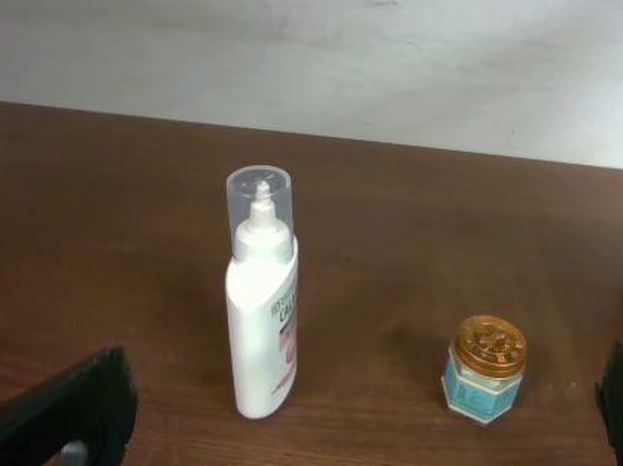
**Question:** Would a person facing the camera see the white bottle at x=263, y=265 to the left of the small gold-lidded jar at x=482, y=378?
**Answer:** no

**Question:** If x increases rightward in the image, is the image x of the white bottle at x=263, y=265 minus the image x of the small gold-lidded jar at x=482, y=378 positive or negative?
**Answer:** negative

